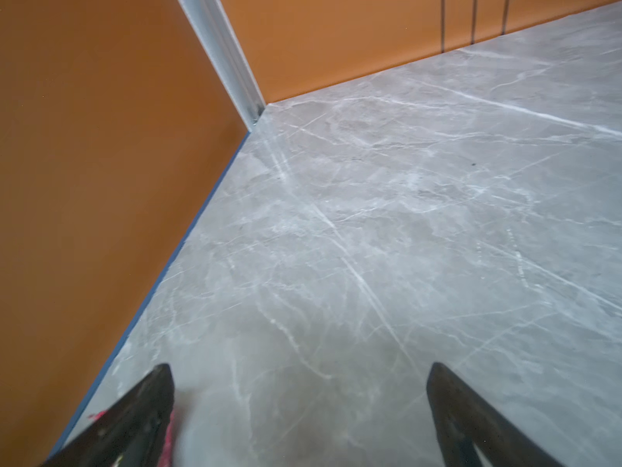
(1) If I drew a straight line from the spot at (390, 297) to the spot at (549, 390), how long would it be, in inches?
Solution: 3.3
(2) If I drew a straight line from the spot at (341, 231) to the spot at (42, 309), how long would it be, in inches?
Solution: 11.6
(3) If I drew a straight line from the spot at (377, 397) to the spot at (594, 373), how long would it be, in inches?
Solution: 3.9
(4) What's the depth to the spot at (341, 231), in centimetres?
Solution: 23.2
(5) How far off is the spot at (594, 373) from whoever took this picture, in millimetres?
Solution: 127
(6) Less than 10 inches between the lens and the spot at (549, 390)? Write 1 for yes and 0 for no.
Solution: 1
